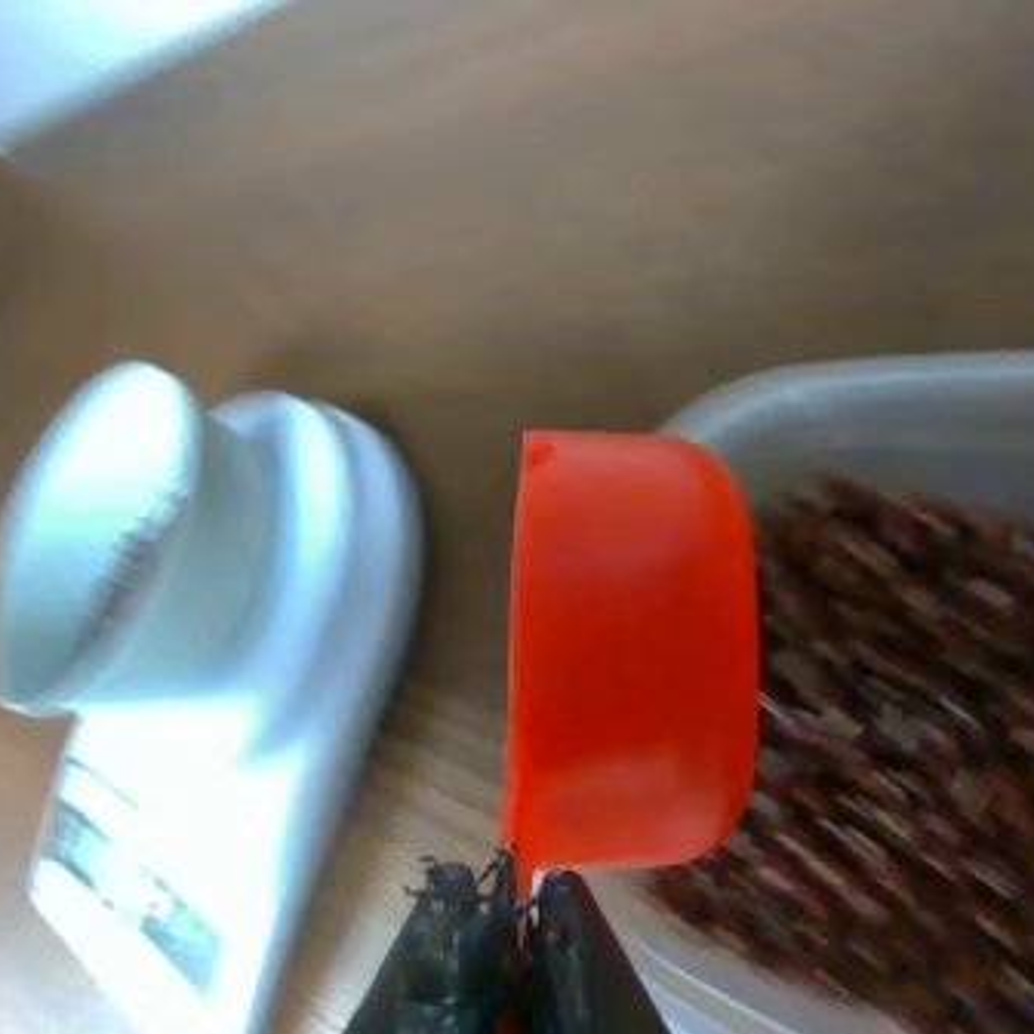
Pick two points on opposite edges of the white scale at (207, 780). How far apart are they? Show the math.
Physical span ≈ 22.0 cm
Edges: (123, 1004), (334, 409)
Span in the image = √((334 − 123)² + (1004 − 409)²) = 631 px
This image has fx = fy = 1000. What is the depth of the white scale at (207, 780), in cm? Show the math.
Depth = focal length × physical span / span in the image = 1000 × 22.0 / 631 = 34.9 cm
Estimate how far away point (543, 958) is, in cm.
7.5
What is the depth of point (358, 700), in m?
0.321
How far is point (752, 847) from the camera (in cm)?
18.1
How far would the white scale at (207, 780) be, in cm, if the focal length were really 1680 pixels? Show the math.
Depth = focal length × physical span / span in the image = 1680 × 22.0 / 631 = 58.6 cm
